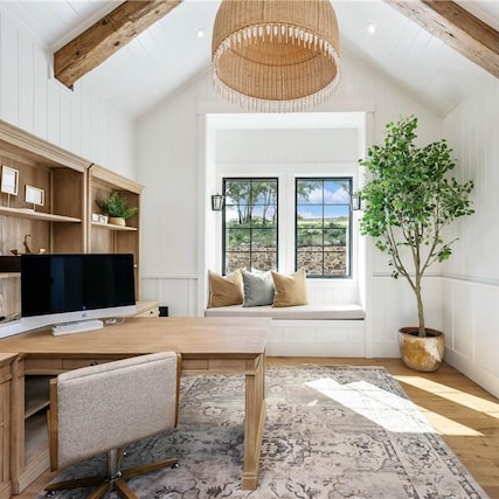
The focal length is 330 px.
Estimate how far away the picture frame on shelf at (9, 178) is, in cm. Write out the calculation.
Edge pixels: (10, 167), (8, 195)
Physical span ≈ 17.3 cm
Span in the image = sqrt((10 - 8)^2 + (195 - 167)^2) = 28 px
Distance from the camera = focal length * physical span / span in the image = 330 * 17.3 / 28 = 203.9 cm
